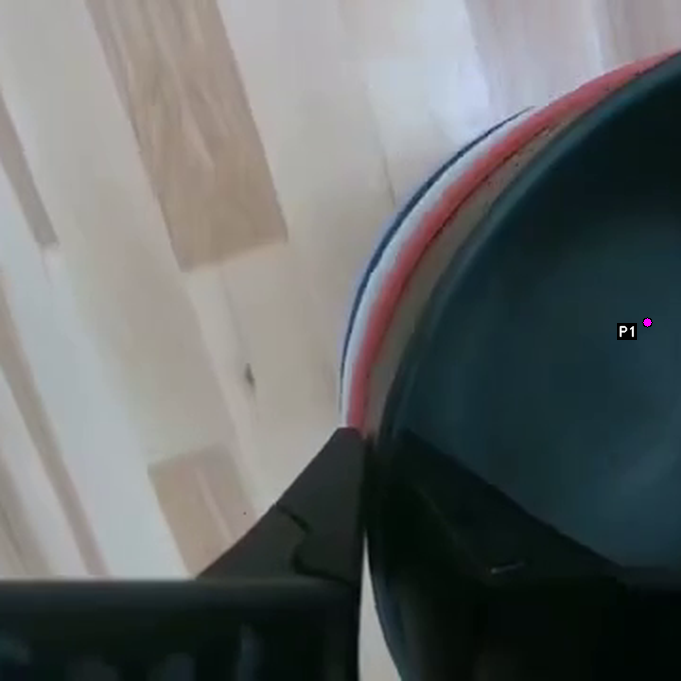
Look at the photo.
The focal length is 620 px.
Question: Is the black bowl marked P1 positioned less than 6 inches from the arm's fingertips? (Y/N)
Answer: Y

